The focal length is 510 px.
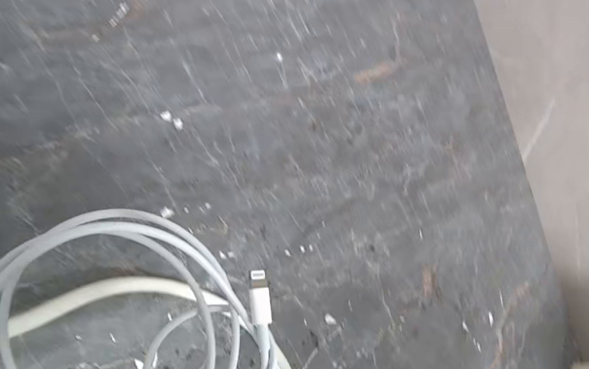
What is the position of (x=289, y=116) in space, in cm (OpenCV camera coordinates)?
(-0.1, -4.3, 36.4)

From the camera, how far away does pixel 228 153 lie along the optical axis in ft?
1.045

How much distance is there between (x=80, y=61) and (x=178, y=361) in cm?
15.0

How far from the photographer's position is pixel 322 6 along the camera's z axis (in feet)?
1.418

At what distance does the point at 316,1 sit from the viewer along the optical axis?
0.430 metres

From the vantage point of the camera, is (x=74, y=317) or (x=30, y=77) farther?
(x=30, y=77)

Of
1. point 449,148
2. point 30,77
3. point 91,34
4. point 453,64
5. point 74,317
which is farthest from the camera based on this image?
point 453,64

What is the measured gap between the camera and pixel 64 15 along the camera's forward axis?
0.923 ft

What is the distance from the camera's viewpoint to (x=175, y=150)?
29.5 cm

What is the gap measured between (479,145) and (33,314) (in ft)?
1.509

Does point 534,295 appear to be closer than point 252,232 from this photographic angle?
No

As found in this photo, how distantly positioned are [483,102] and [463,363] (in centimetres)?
30.1

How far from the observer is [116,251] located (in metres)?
0.254

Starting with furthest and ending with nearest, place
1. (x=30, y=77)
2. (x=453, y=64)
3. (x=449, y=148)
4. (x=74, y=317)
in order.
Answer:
(x=453, y=64) > (x=449, y=148) > (x=30, y=77) > (x=74, y=317)

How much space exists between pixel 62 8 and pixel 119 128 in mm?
62

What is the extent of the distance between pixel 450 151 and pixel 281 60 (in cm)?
21.2

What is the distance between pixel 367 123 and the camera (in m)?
0.422

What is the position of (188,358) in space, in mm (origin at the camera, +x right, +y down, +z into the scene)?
(-53, 83, 257)

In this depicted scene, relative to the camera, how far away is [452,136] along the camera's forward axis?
509 millimetres

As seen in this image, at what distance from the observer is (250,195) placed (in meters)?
0.318

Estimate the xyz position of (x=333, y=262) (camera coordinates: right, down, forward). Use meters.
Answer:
(0.028, 0.051, 0.345)

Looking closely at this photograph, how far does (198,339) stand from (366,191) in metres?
0.182
